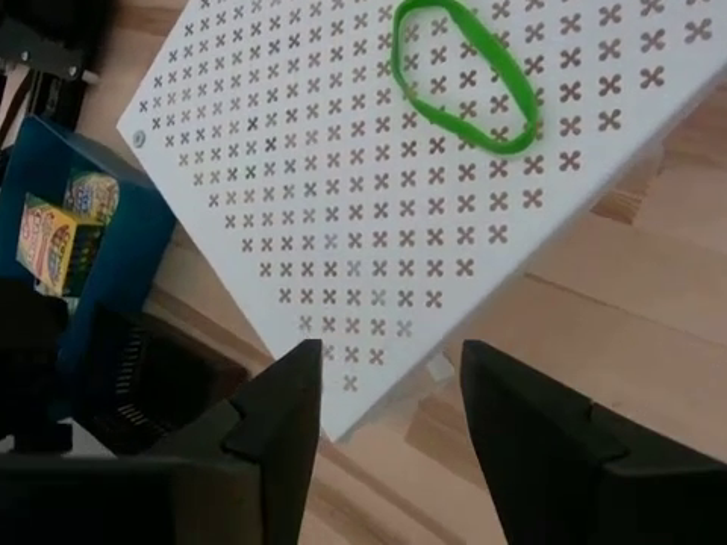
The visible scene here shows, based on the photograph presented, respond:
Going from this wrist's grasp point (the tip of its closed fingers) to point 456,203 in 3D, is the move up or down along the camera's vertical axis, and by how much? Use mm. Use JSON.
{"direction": "up", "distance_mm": 43}

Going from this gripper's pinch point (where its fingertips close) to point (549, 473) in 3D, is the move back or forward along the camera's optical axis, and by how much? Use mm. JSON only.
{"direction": "back", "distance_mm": 39}

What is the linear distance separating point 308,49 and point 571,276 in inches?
7.46

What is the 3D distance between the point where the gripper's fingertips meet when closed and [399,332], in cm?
7.5

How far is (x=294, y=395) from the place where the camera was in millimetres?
77

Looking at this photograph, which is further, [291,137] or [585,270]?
[585,270]

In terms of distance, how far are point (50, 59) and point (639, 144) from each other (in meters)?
0.60

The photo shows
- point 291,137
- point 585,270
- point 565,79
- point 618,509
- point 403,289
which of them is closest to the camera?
point 618,509

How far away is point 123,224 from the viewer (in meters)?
0.42

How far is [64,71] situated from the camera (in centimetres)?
51.7

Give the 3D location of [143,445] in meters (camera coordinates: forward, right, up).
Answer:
(0.424, -0.193, -0.152)

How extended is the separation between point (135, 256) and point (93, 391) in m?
0.12

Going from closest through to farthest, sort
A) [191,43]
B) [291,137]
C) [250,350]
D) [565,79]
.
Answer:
[565,79] < [291,137] < [191,43] < [250,350]

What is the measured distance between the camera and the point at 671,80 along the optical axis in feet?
0.48

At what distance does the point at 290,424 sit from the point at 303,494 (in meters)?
0.02

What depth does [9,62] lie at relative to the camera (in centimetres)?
59.0

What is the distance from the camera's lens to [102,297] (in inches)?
16.74

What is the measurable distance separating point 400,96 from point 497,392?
136 millimetres

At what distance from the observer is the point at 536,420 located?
0.07 m

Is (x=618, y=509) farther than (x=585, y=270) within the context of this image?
No

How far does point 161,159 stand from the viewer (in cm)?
25.3

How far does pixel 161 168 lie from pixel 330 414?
154mm

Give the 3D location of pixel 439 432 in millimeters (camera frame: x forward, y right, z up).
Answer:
(321, 49, -103)

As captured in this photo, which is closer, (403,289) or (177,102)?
(403,289)

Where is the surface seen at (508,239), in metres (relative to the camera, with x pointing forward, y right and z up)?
(0.167, 0.048, 0.011)

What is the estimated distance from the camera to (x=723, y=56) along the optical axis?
0.14 metres

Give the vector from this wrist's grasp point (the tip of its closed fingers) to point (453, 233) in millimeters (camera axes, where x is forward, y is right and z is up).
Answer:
(67, 25, 33)
